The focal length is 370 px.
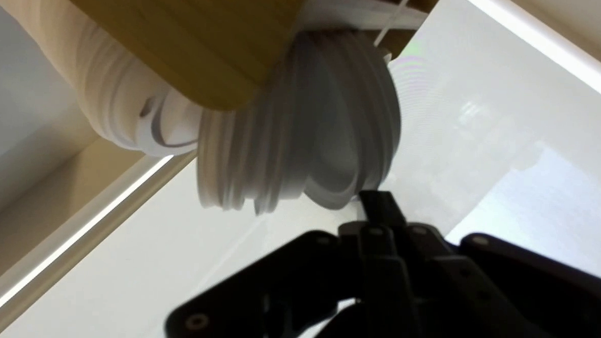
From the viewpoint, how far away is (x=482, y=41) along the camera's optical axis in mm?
1106

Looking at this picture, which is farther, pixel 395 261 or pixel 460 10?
pixel 460 10

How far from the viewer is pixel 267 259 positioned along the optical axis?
108 mm

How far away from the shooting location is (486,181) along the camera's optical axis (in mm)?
1055

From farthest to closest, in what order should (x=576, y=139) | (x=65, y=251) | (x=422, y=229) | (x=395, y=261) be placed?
(x=576, y=139) → (x=65, y=251) → (x=422, y=229) → (x=395, y=261)

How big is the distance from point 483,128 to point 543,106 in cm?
18.5

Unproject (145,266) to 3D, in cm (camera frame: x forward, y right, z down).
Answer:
(84.0, -34.8, 21.8)

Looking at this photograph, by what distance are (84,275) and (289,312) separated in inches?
33.96

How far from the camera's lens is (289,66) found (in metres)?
0.129

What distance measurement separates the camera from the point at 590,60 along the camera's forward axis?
1.028 metres

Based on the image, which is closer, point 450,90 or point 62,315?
point 62,315

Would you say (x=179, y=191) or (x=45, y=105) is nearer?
(x=45, y=105)

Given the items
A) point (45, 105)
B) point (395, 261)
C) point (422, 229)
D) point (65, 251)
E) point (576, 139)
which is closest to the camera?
point (395, 261)

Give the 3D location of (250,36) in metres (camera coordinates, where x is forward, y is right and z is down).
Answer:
(0.100, -0.013, -0.035)

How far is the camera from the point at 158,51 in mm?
101

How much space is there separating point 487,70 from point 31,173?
3.842 ft

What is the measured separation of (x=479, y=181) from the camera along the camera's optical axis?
3.460ft

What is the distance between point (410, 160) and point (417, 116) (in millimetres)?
137

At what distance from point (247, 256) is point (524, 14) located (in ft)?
3.294

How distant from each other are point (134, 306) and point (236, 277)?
82.4 centimetres

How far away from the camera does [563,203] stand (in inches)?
40.98

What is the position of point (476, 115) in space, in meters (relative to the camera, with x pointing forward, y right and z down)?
(1.082, 0.511, -0.156)

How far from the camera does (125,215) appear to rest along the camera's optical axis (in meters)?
0.843
